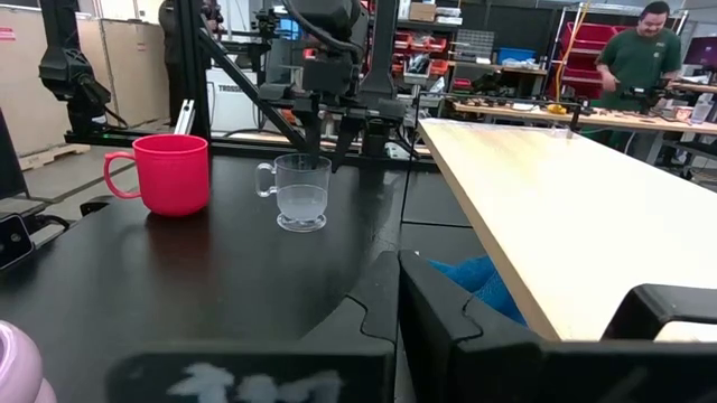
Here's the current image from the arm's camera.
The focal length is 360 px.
Which is nearer in depth, the spot at 363,214 or the spot at 636,149?
Answer:
The spot at 363,214.
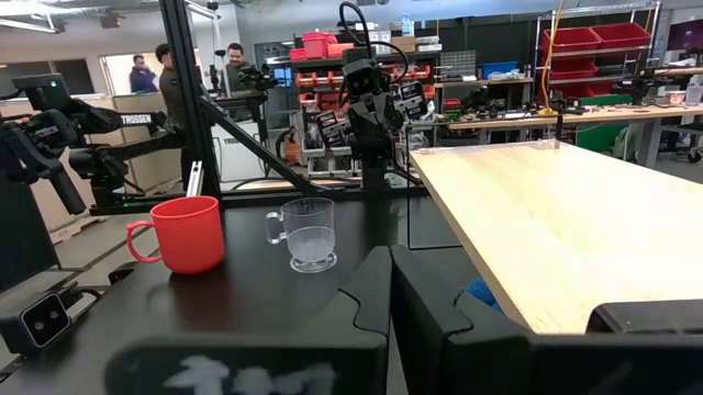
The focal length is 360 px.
Which is nearer in depth, the spot at 75,223 or the spot at 408,318?
Answer:
The spot at 408,318.
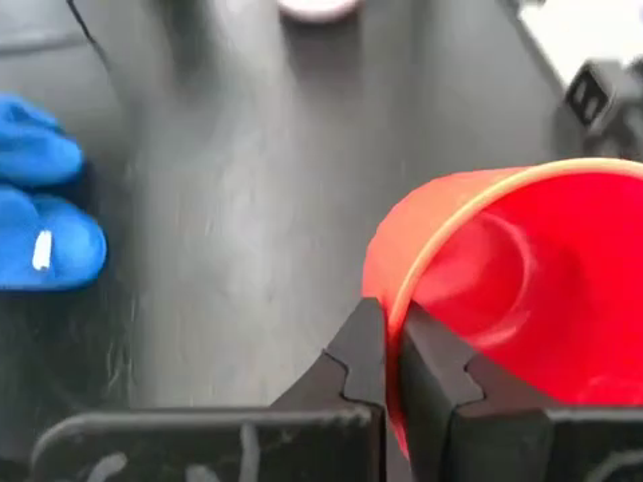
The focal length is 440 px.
Which is nearer in depth, the spot at 569,340 or the spot at 149,323?
Answer:
The spot at 569,340.
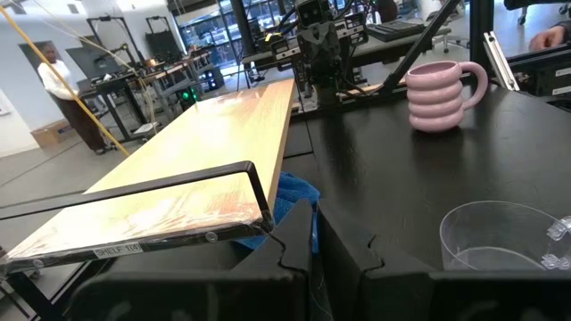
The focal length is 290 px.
Which is nearer in depth, the spot at 517,66 or the spot at 293,177?
Answer:
The spot at 293,177.
